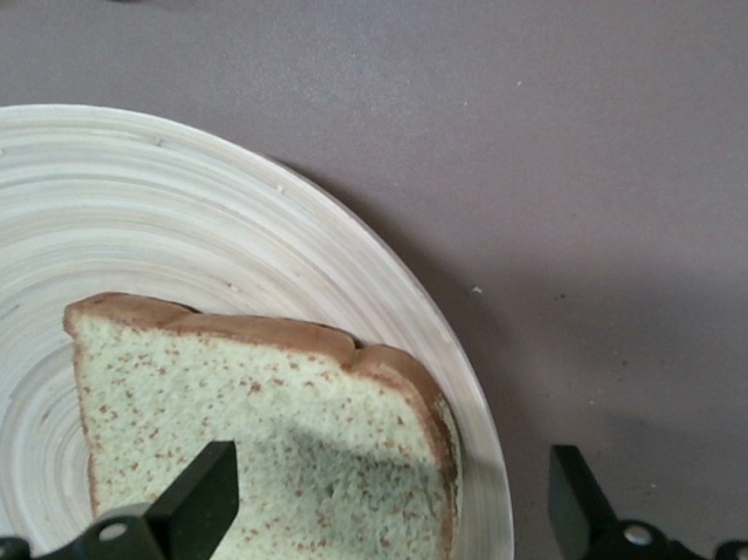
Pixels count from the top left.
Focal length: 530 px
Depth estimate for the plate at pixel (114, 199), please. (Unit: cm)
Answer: 18.0 cm
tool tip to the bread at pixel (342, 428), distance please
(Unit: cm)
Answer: 2.0 cm
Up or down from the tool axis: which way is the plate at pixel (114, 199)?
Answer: up
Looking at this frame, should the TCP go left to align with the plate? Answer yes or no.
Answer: yes
